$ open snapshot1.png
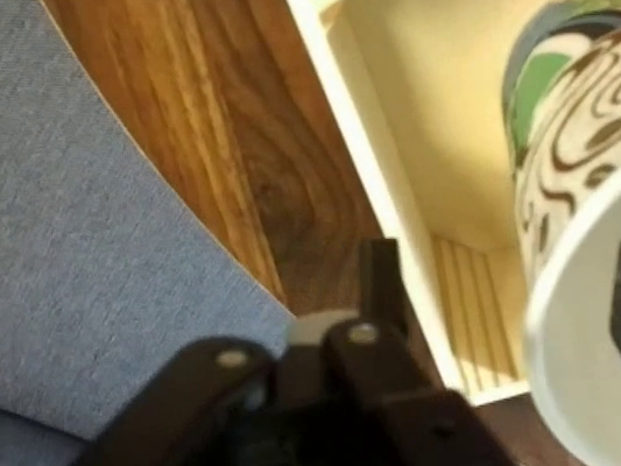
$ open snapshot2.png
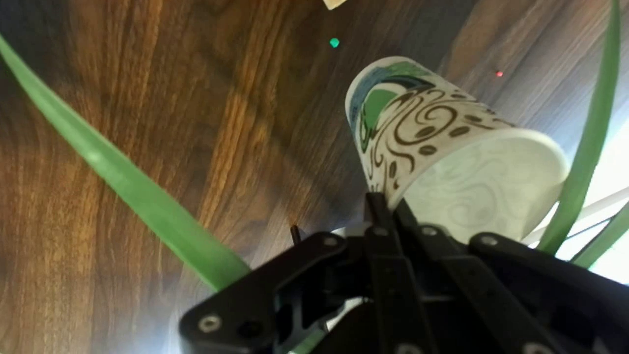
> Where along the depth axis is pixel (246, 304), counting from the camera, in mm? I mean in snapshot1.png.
About 1098 mm.
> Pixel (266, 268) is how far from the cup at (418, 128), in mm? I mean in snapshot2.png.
About 93 mm.
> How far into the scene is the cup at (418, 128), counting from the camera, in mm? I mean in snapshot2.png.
About 158 mm.
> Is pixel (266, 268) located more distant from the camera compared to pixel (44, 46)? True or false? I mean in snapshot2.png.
False.
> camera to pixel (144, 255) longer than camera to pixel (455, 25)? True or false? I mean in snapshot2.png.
True.
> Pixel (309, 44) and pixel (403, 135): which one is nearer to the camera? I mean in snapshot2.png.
Pixel (403, 135).
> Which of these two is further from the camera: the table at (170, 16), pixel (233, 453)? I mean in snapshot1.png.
The table at (170, 16).
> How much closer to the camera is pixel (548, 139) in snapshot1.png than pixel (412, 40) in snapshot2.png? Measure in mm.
78 mm.
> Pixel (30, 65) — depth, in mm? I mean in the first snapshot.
About 945 mm.
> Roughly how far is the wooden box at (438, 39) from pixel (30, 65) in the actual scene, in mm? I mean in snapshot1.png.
About 798 mm.
